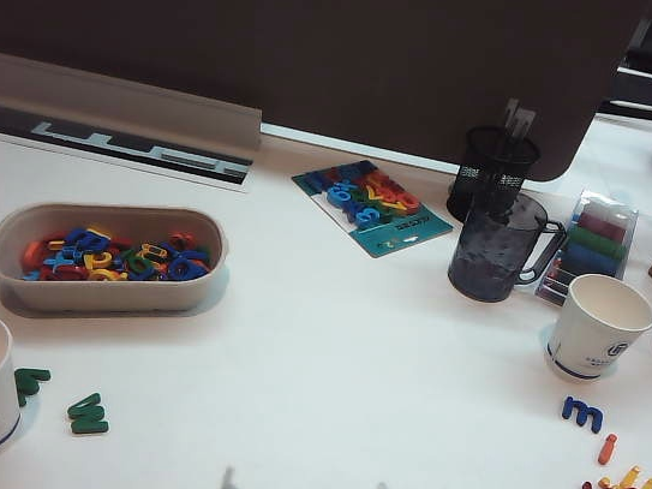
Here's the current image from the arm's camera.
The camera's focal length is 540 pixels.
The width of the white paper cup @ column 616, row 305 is 6.7 centimeters.
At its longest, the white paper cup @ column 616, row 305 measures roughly 9.5 centimeters.
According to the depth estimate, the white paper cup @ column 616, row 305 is 50.7 centimeters from the camera.
